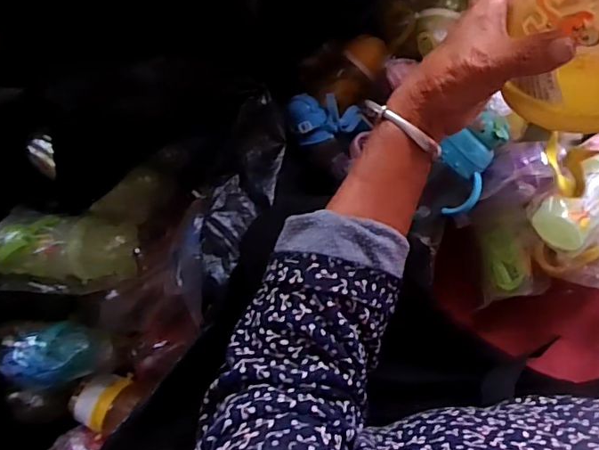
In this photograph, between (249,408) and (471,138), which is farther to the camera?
(471,138)

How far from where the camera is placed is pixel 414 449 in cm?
28.6

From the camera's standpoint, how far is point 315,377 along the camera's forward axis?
0.308 meters

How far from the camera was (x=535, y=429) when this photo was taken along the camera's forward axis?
279 mm

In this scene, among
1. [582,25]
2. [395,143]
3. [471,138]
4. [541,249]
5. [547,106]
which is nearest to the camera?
[582,25]

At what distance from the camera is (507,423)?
0.289 m

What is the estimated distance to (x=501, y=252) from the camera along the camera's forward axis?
69.2cm

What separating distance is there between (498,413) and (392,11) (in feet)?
2.247

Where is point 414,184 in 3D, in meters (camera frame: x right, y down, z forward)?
(0.077, -0.027, 0.336)

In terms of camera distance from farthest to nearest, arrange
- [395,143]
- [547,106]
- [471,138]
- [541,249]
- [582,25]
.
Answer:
[541,249] > [471,138] > [395,143] > [547,106] > [582,25]

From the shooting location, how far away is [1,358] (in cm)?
69.8

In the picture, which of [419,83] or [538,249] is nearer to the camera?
[419,83]

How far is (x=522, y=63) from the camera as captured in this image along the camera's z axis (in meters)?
0.269

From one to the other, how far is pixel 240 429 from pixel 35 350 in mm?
480

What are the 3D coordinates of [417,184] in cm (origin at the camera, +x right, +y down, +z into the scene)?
(8.0, -2.7, 33.9)

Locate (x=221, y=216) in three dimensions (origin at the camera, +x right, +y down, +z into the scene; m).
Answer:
(-0.075, -0.009, 0.544)

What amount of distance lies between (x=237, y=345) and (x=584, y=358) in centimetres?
60.3

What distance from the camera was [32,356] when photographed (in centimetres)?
68.1

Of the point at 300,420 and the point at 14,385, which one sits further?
the point at 14,385

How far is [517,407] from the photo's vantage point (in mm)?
310

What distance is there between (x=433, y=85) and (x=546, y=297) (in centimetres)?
54.5

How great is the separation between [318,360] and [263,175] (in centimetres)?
29.9

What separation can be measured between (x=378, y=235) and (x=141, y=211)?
419 mm
